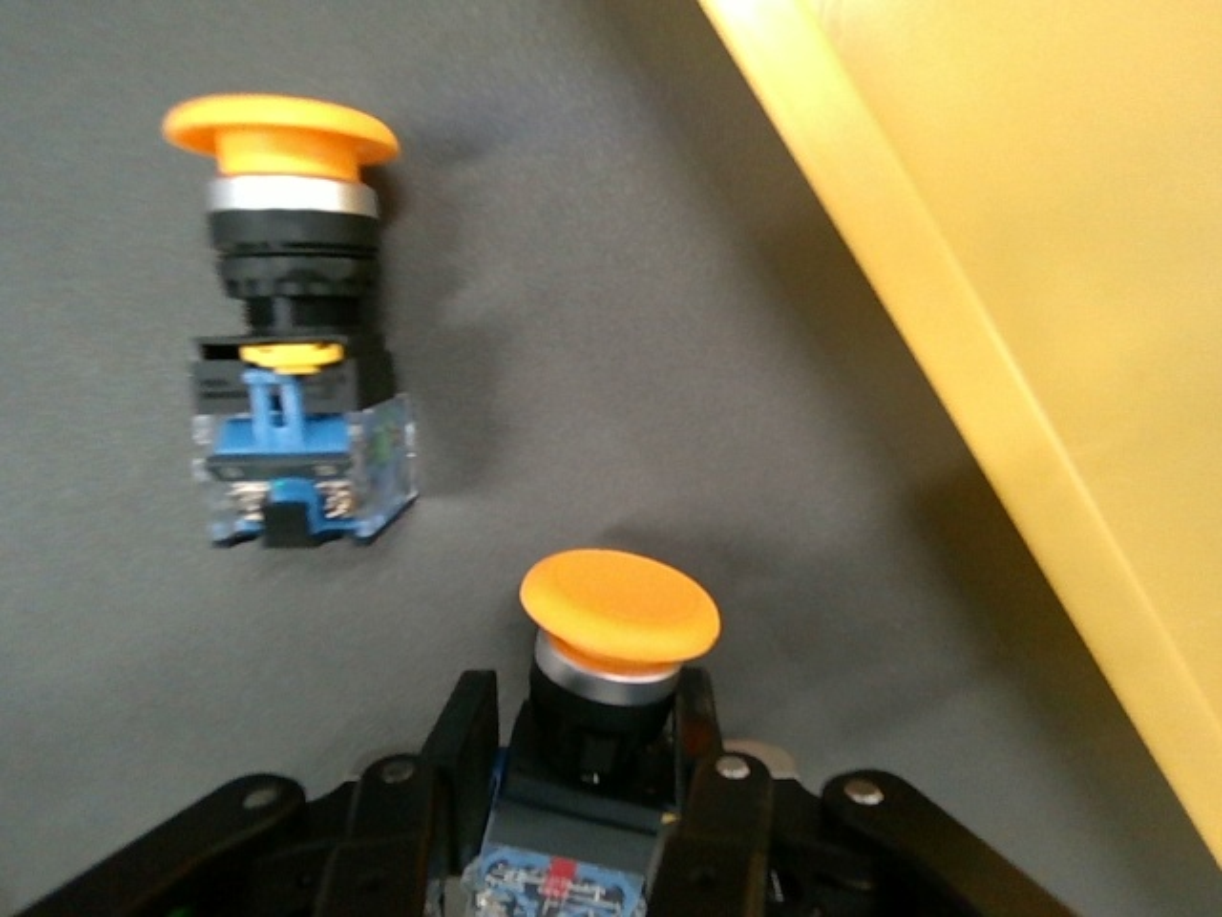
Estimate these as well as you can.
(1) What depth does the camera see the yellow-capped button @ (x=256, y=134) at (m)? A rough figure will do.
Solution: 0.12
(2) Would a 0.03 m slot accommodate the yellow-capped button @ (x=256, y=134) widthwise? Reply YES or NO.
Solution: YES.
